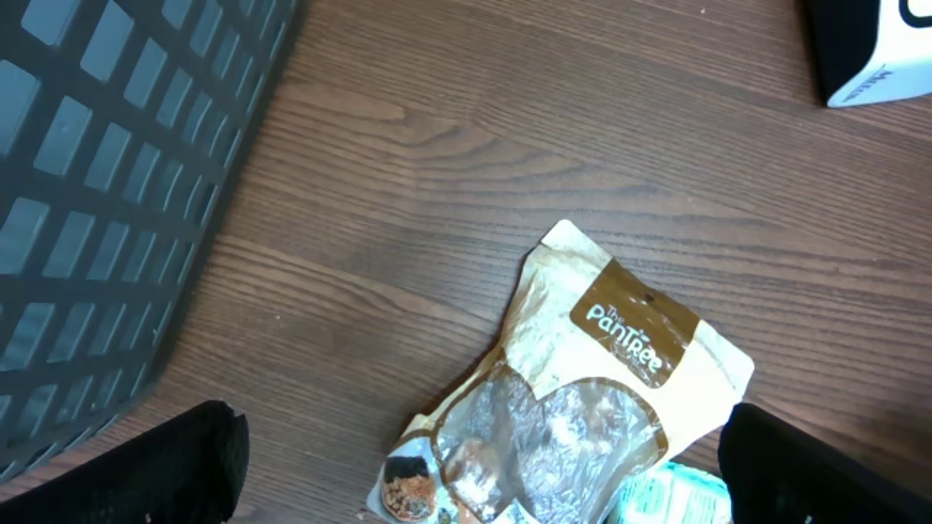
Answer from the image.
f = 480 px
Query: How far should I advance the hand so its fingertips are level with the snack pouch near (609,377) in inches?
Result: 6.1 inches.
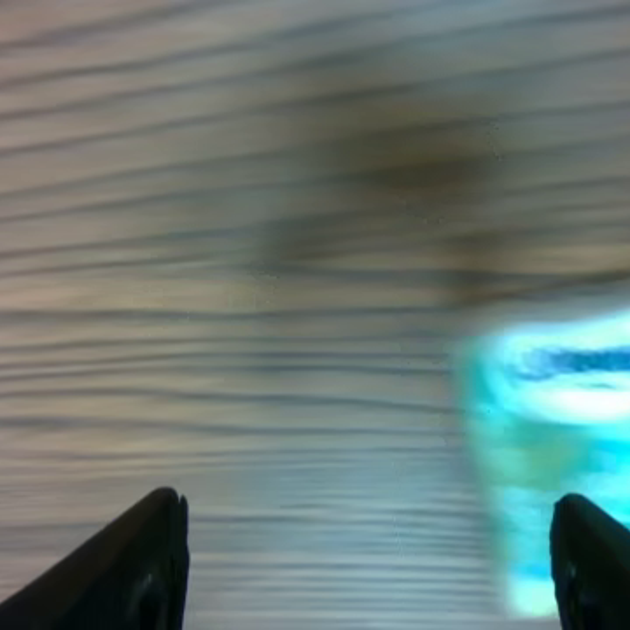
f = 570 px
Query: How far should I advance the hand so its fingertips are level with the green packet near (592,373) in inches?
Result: 2.1 inches.
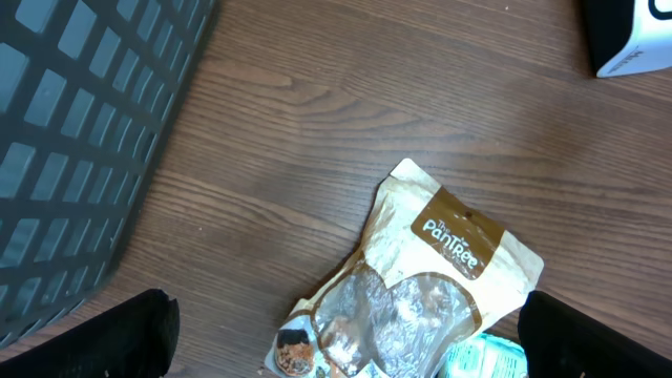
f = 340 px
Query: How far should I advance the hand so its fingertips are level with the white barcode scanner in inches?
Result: 10.2 inches.
